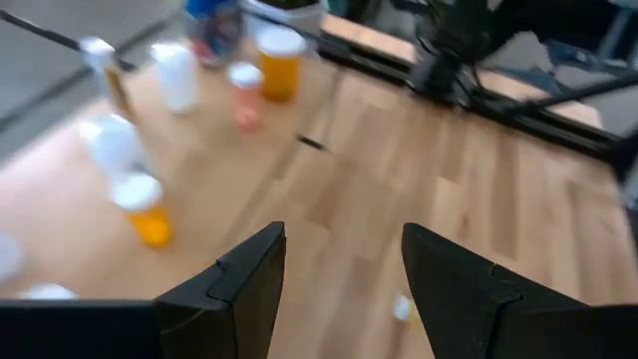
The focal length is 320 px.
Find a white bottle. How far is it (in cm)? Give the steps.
Pixel: (175, 61)
Endpoints: (169, 43), (189, 109)
Apparent size = sqrt((189 - 169)^2 + (109 - 43)^2) = 69 px
Real size ≈ 6.4 cm
Distance from the camera = focal length * real size / apparent size = 320 * 6.4 / 69 = 29.7 cm
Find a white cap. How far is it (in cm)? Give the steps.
Pixel: (280, 41)
Endpoints: (256, 41), (305, 41)
Apparent size = 305 - 256 = 49 px
Real size ≈ 4.8 cm
Distance from the camera = focal length * real size / apparent size = 320 * 4.8 / 49 = 31.3 cm
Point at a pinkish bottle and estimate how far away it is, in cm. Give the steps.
Pixel: (244, 74)
Endpoints: (245, 62), (245, 131)
Apparent size = 131 - 62 = 69 px
Real size ≈ 6.7 cm
Distance from the camera = focal length * real size / apparent size = 320 * 6.7 / 69 = 31.1 cm
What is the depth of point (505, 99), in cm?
63.9
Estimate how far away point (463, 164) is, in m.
0.559
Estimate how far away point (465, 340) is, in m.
0.070
